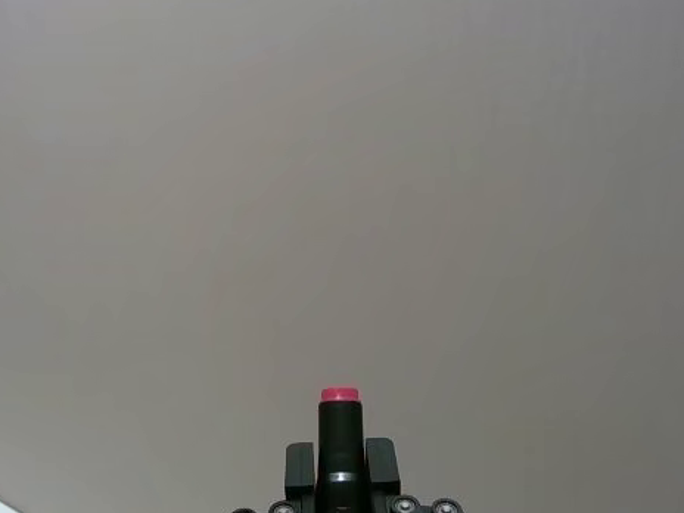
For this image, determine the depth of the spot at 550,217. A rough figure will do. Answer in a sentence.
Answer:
The camera sees the spot at 550,217 at a depth of 283 mm.
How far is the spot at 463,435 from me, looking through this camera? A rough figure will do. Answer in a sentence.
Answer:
The picture puts the spot at 463,435 at a depth of 313 mm.
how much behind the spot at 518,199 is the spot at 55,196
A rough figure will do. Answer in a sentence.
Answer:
The depth of the spot at 55,196 exceeds that of the spot at 518,199 by 159 mm.
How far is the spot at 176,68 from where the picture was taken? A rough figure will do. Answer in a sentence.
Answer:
The camera depth at the spot at 176,68 is 381 mm.
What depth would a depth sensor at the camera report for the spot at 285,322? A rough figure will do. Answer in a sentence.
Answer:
From the viewpoint of this photo, the spot at 285,322 is 359 mm away.
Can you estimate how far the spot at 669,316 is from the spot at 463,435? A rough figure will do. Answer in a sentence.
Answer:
The actual distance between the spot at 463,435 and the spot at 669,316 is close to 119 mm.
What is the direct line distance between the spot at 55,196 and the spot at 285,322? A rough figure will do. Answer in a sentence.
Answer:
The distance of the spot at 55,196 from the spot at 285,322 is about 225 mm.
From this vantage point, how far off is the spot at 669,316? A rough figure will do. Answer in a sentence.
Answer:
The depth of the spot at 669,316 is 263 mm.
